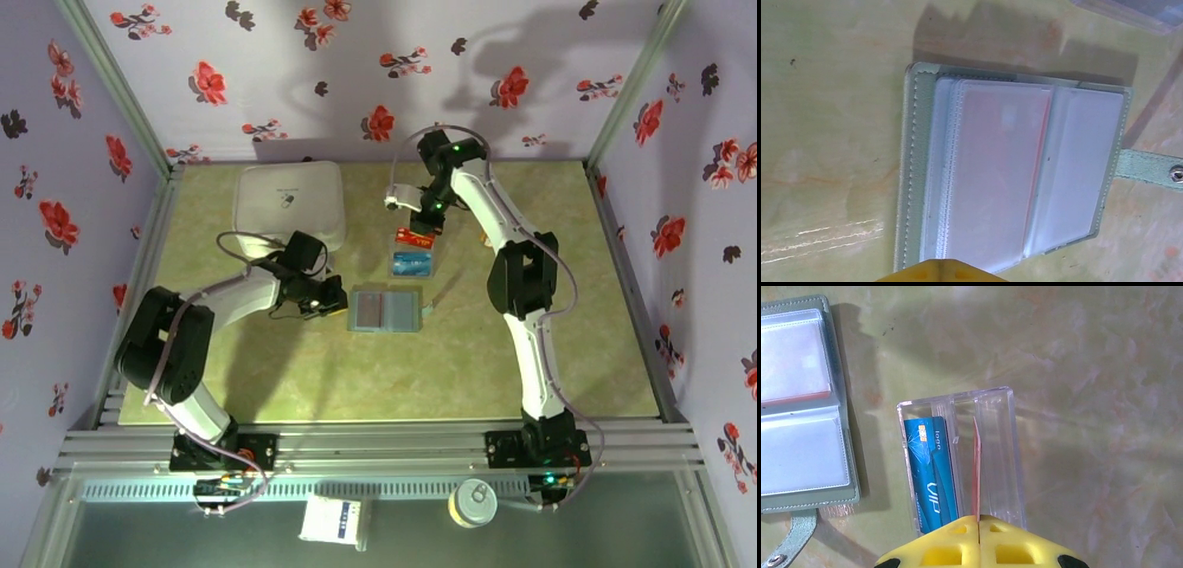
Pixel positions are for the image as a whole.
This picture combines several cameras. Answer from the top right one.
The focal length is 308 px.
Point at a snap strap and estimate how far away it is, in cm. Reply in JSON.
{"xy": [1156, 169], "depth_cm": 20.3}
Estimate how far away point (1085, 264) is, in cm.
23.5
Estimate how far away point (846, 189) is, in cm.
11.4
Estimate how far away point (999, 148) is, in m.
0.136
